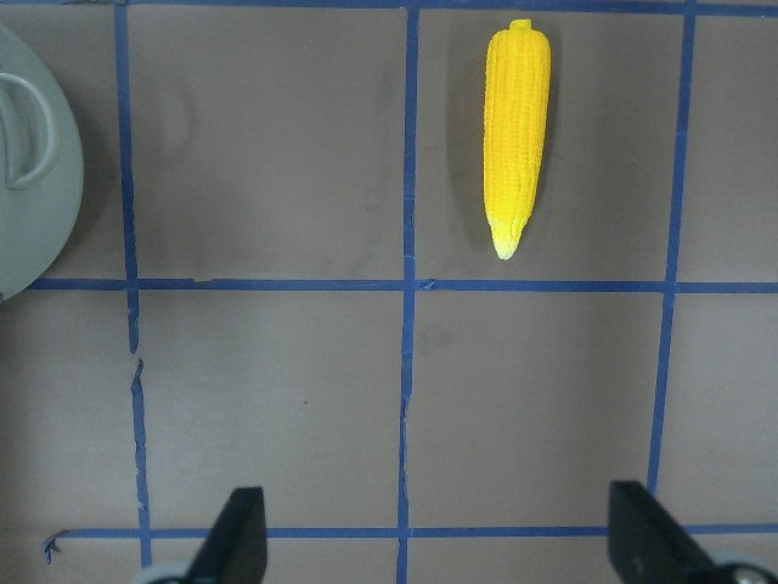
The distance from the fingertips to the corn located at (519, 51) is 38.2 centimeters.
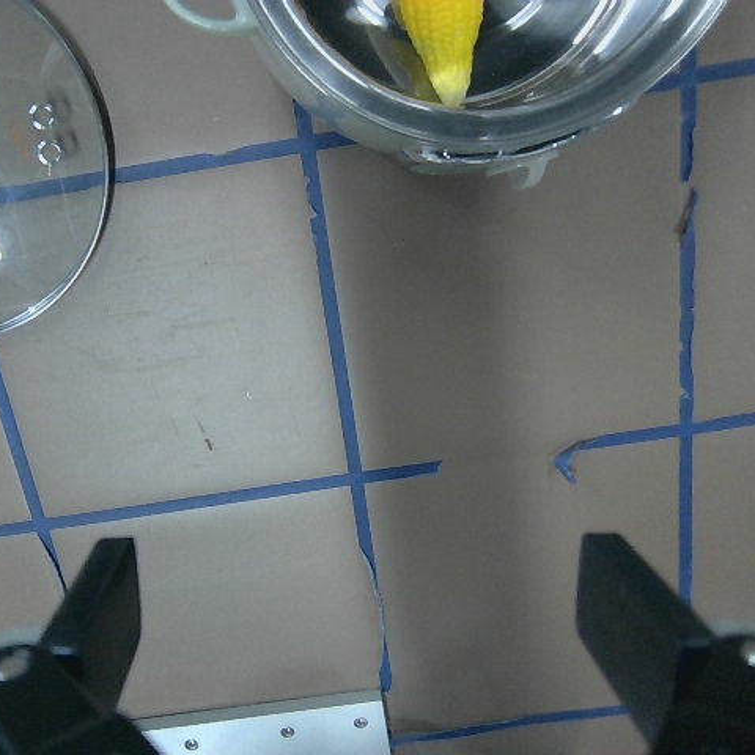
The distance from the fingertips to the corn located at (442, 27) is 30.8 centimeters.
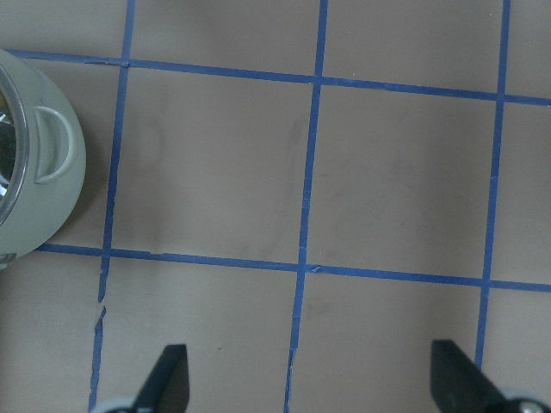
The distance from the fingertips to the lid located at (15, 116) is 35.9 centimeters.
